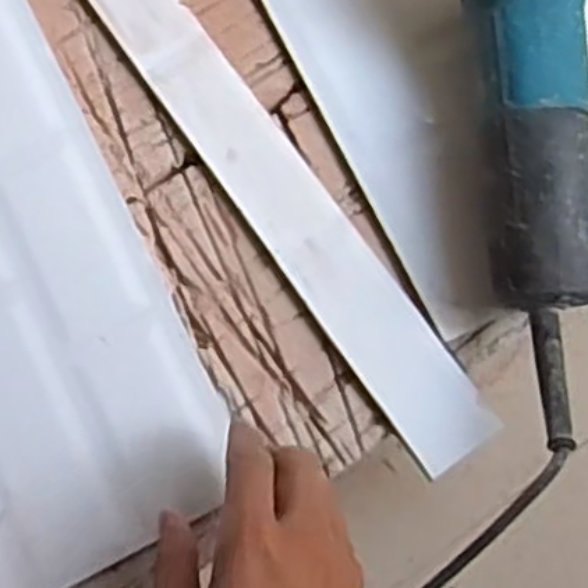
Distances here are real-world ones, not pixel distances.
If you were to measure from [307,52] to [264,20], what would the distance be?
3.5 cm

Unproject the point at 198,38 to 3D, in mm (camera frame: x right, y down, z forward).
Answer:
(-58, -156, 564)

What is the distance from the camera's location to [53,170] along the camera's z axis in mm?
553

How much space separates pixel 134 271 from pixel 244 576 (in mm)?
208

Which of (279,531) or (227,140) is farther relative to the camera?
(227,140)

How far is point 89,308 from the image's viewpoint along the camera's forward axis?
537mm

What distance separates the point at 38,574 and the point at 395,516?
0.211 meters

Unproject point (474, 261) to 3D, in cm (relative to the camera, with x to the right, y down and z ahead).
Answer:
(10.2, -1.9, 53.6)

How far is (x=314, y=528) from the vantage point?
40.9 centimetres

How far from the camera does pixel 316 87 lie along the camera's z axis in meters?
0.560

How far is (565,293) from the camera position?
1.587 feet

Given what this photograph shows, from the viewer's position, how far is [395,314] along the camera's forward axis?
0.532 metres

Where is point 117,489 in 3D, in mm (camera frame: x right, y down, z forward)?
(-95, 105, 518)

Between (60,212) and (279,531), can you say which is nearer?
(279,531)

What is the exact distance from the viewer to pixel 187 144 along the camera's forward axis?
1.840 ft

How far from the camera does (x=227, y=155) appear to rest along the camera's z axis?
1.813 ft

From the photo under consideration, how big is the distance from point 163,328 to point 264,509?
0.157 m

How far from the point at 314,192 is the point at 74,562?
0.241m

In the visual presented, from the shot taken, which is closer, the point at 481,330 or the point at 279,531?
the point at 279,531

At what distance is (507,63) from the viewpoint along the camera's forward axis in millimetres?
496

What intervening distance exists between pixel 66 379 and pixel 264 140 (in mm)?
178
